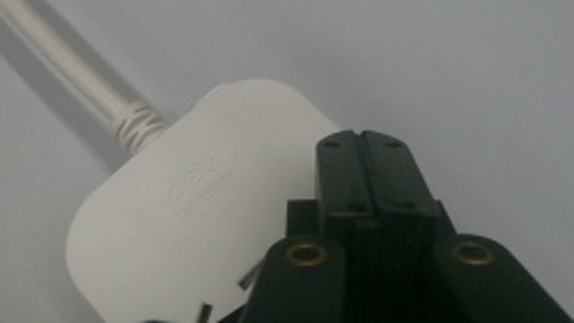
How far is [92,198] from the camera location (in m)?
0.112

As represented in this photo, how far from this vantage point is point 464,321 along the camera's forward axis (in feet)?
0.197

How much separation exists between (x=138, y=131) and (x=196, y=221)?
32 millimetres

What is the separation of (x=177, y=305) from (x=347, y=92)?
3.36 inches

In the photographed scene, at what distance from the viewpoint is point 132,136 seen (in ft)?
0.419

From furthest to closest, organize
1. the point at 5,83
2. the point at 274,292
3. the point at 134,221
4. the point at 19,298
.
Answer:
the point at 5,83 > the point at 19,298 > the point at 134,221 > the point at 274,292

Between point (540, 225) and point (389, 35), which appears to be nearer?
point (540, 225)

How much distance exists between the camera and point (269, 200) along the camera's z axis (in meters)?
0.112

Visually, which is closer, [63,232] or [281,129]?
[281,129]

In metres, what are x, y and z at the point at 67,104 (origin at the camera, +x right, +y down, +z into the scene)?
(-0.067, -0.018, 0.154)

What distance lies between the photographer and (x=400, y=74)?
0.161 metres

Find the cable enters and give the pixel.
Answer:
(132, 120)

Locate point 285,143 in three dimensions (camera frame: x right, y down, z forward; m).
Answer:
(0.000, -0.004, 0.117)

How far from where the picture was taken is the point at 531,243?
5.62 inches

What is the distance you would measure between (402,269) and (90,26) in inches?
5.31

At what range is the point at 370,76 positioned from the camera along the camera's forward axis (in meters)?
0.161

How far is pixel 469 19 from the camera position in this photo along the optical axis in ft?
0.556

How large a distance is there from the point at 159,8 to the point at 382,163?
11.3 cm
